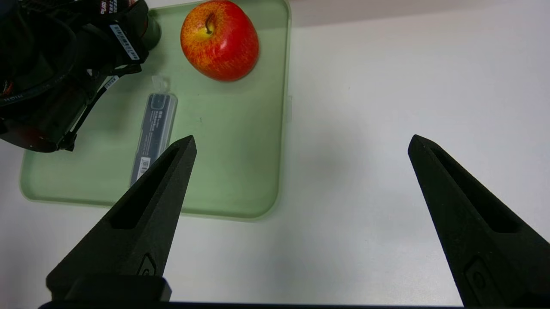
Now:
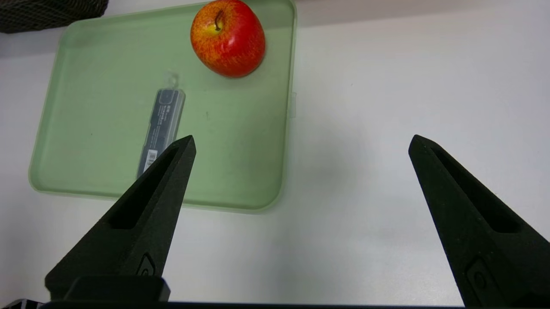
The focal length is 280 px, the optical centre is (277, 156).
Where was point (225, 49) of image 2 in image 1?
[217, 54]
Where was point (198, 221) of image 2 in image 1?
[197, 228]
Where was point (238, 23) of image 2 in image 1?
[230, 26]
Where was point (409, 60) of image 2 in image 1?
[407, 61]
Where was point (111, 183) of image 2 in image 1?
[105, 191]
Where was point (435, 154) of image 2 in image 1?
on the gripper
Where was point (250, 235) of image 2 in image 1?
[249, 243]
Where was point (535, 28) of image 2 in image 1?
[535, 27]
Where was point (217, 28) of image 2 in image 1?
[208, 31]
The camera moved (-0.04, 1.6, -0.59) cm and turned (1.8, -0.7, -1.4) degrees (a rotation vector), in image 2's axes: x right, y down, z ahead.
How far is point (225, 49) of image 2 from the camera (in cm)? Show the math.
Match in image 1: (217, 54)
Lens distortion: small
With the camera's turn undone = (217, 54) rotated by (-1.8, 0.7, 1.4) degrees = (224, 63)
Shift in y = 63 − 49 = 14 px
Pixels from centre = 63 − 156 = -93 px
Depth = (focal length × move down − pixels from centre × move ahead) / shift = (280 × 1.6 − (-93) × (-0.59)) / 14 = (448 − 54.87) / 14 = 393.13 / 14 = 28.1 cm
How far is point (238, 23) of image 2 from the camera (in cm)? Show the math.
Match in image 1: (230, 26)
Lens distortion: small
With the camera's turn undone = (230, 26) rotated by (-1.8, 0.7, 1.4) degrees = (237, 36)
Shift in y = 36 − 23 = 13 px
Pixels from centre = 36 − 156 = -120 px
Depth = (focal length × move down − pixels from centre × move ahead) / shift = (280 × 1.6 − (-120) × (-0.59)) / 13 = (448 − 70.8) / 13 = 377.2 / 13 = 29.0 cm
